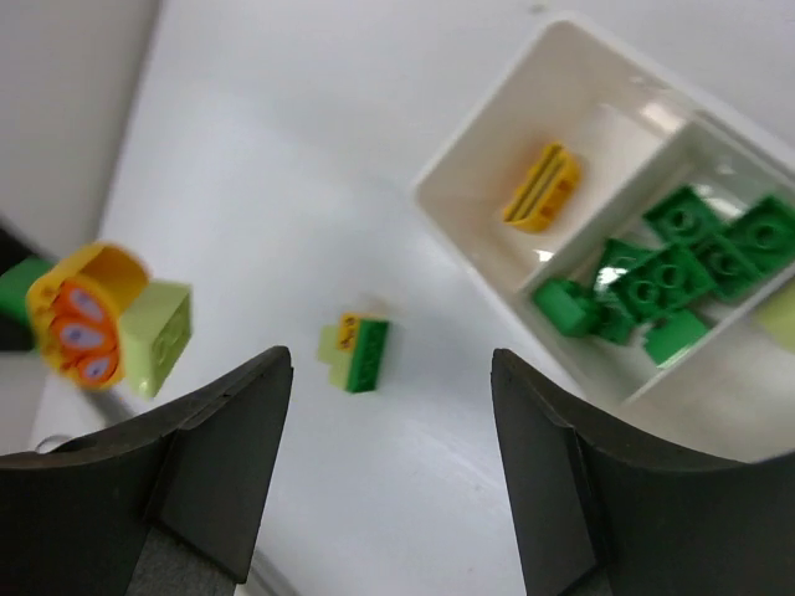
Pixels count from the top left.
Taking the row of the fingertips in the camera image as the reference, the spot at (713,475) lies below it.
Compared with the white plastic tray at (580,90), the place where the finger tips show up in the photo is lower.
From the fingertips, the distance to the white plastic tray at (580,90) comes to 10.0 inches.
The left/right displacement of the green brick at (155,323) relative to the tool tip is 4.1 inches to the left.
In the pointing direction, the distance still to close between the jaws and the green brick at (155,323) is 1.7 inches.
